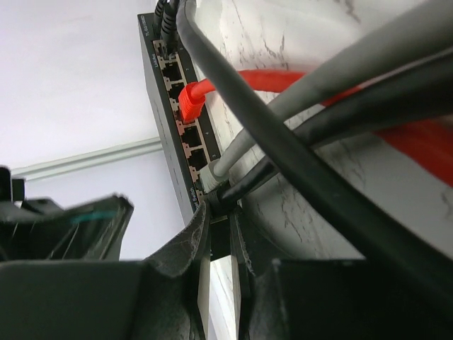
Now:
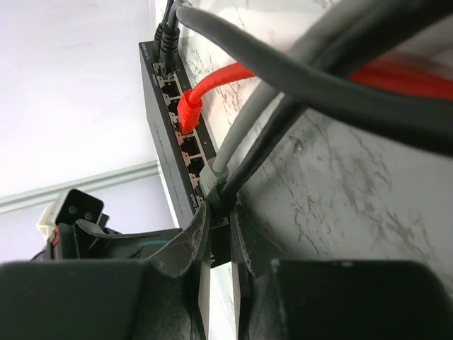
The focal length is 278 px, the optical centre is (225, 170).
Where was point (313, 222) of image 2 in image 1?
[298, 210]
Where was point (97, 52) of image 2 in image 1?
[97, 25]
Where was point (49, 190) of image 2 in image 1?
[55, 163]
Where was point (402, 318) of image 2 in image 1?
on the gripper
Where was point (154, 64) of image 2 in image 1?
[154, 42]
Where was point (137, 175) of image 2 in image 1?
[141, 150]
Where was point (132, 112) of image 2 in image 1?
[134, 88]
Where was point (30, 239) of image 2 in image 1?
hidden
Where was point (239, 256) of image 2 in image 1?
on the gripper
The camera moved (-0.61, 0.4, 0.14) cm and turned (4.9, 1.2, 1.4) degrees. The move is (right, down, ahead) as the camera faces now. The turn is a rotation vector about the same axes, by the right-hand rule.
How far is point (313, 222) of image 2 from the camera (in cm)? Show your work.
Same point in image 1: (298, 210)
Lens distortion: small
Without the rotation = (298, 210) rotated by (-4.9, -1.2, -1.4) degrees = (294, 233)
Disparity in x = 294 − 313 = -19 px
Pixels from centre = 294 − 225 = 69 px
Depth = (focal length × move right − pixels from centre × move ahead) ÷ disparity = (278 × (-0.61) − 69 × 0.14) ÷ (-19) = (-169.58 − 9.66) ÷ (-19) = -179.24 ÷ (-19) = 9.4 cm
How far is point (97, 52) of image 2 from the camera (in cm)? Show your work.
Same point in image 1: (97, 25)
Lens distortion: small
Without the rotation = (97, 25) rotated by (-4.9, -1.2, -1.4) degrees = (92, 56)
Disparity in x = 92 − 97 = -5 px, too small to triangulate
Depth by eye ≈ 28.3 cm
